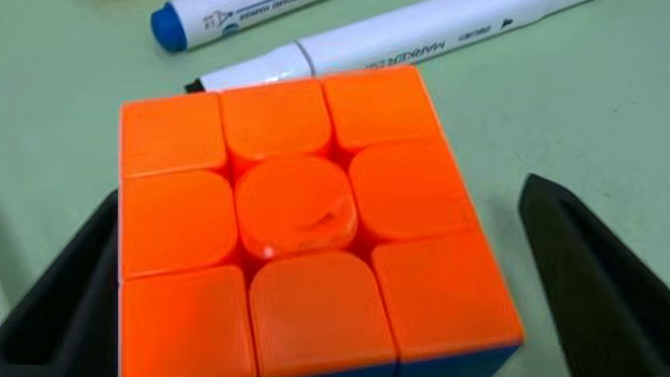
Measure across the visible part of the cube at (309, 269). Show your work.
Physical size ~ 5.4 cm
Edges: (119, 295), (488, 245)
Apparent size = sqrt((488 - 119)**2 + (295 - 245)**2) = 372 px
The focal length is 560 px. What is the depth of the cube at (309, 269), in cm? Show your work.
Distance = focal length * physical size / apparent size = 560 * 5.4 / 372 = 8.1 cm
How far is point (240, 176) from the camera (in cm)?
9.5
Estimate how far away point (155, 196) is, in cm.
8.8
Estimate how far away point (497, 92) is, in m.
0.177
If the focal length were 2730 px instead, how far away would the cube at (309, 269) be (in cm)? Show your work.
Distance = focal length * physical size / apparent size = 2730 * 5.4 / 372 = 39.6 cm
